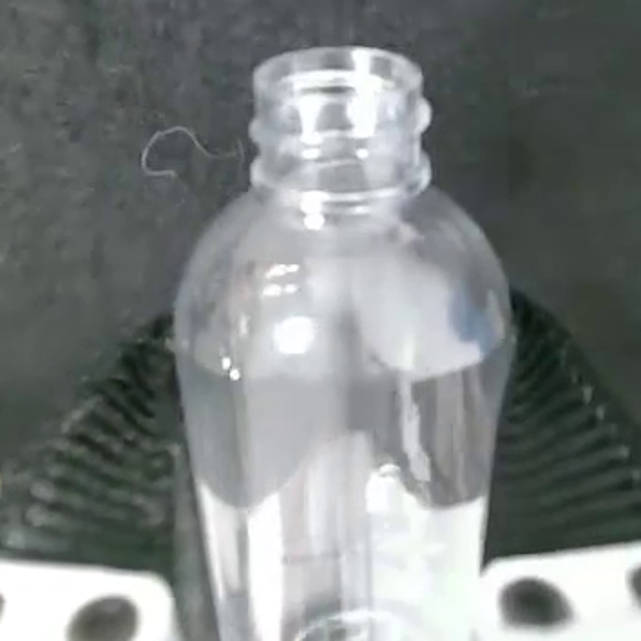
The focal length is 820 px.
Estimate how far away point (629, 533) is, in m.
0.084
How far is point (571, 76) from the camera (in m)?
0.138
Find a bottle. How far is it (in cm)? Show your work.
Position in the image: (346, 330)
Edges: (176, 351), (511, 351)
Size in the image = 511 - 176 = 335 px
True size ≈ 4.6 cm
Depth = focal length * true size / size in the image = 820 * 4.6 / 335 = 11.3 cm
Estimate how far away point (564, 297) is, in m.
0.157
